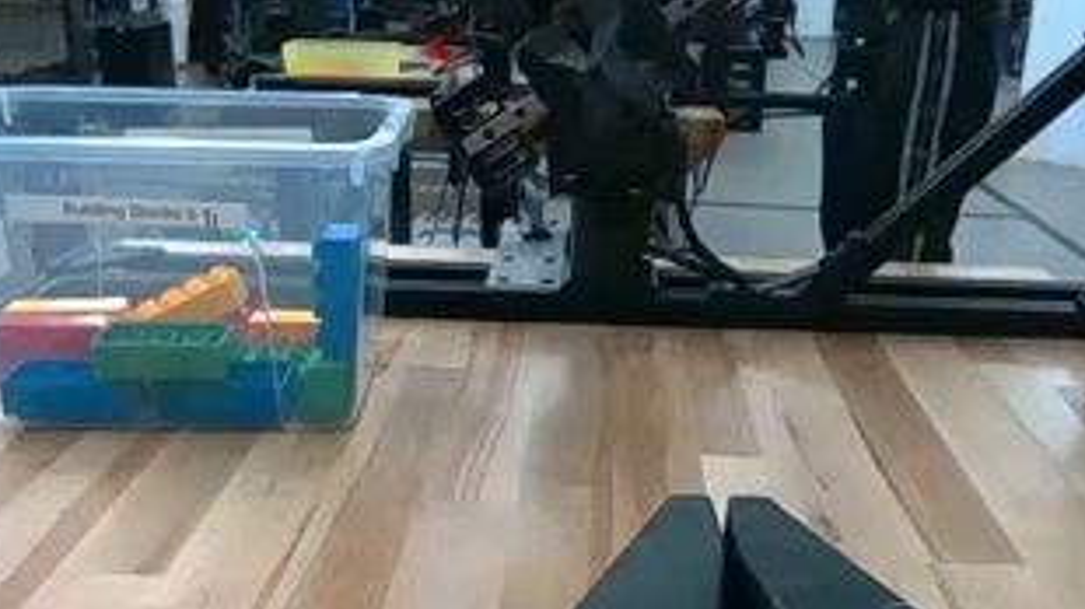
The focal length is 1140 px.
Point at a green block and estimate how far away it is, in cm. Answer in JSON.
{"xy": [145, 348], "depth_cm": 55.6}
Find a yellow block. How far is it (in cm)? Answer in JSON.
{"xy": [208, 295], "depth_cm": 54.9}
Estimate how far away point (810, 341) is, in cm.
74.2
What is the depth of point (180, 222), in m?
0.537
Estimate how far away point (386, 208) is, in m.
0.586
